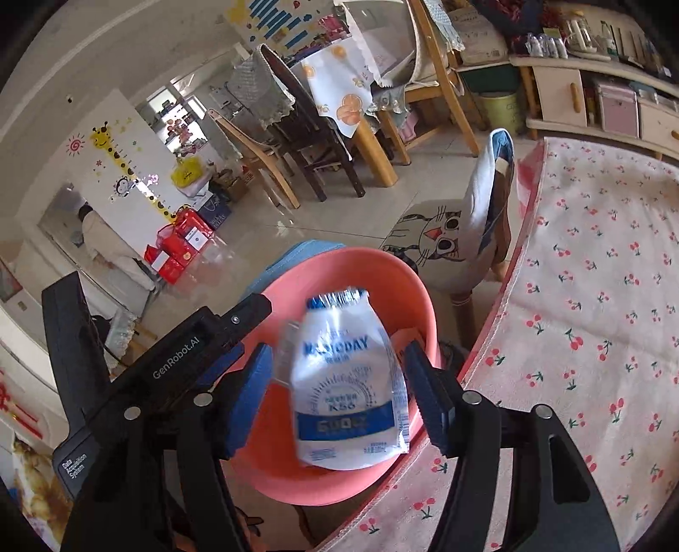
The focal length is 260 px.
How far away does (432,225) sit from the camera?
0.557m

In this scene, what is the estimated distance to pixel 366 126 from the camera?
106.4 centimetres

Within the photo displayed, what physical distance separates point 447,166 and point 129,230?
3047mm

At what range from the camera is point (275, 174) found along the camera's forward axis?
1537 mm

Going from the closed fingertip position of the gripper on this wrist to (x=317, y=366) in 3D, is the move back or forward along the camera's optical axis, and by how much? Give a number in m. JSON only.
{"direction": "back", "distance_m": 0.020}

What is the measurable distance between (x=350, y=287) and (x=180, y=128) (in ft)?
13.668

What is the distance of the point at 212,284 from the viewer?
1814mm

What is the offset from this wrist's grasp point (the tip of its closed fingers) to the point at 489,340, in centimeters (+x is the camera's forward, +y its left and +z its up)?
(4.1, -11.0, -0.8)

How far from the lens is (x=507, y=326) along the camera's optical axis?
0.553 ft

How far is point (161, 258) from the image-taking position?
7.452 feet

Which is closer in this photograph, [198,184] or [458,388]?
[458,388]

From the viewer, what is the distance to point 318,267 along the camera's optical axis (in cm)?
27.0

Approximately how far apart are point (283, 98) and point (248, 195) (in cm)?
210.2

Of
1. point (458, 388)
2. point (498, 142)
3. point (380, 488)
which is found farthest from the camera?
point (498, 142)

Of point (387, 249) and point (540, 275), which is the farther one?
point (387, 249)

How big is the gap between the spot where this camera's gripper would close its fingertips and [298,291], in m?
0.162

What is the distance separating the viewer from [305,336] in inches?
4.55

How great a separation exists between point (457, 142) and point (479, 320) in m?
1.109

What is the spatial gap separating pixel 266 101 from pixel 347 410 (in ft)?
4.167

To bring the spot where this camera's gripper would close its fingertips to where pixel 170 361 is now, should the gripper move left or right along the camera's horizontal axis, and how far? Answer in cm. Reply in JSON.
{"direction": "left", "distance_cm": 7.3}

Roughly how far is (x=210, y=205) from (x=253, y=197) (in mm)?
515

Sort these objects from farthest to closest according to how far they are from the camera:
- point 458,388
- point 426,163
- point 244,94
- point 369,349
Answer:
point 426,163 > point 244,94 > point 369,349 > point 458,388

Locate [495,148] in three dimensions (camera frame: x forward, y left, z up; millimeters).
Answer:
(287, -216, 187)

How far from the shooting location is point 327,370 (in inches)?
4.25

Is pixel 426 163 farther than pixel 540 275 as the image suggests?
Yes

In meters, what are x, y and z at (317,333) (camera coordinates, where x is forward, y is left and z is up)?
(0.116, 0.011, -0.023)

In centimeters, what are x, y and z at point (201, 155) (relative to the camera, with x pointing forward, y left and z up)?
(251.8, 165.3, 149.2)
